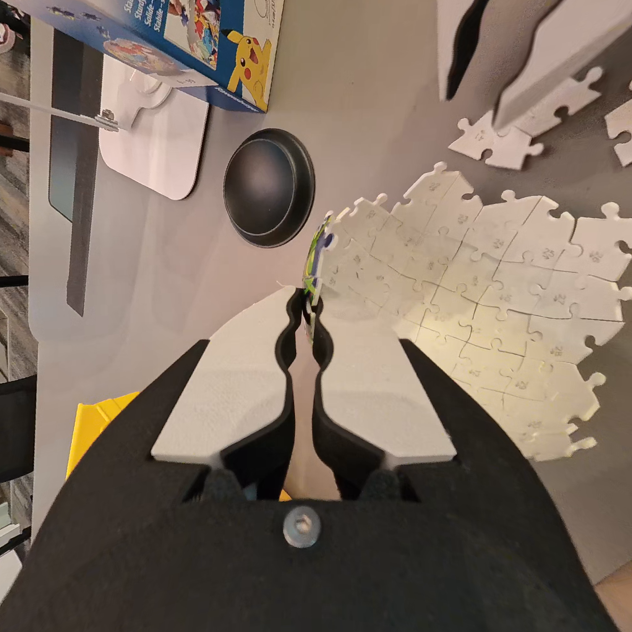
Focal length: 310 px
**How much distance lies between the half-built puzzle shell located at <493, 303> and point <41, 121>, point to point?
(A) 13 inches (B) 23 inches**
B

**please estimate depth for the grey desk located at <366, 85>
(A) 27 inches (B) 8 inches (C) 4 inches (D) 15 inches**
B

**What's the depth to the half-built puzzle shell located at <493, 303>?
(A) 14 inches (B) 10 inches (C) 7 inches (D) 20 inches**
C

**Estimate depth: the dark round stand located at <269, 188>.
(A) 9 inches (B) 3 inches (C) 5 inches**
A

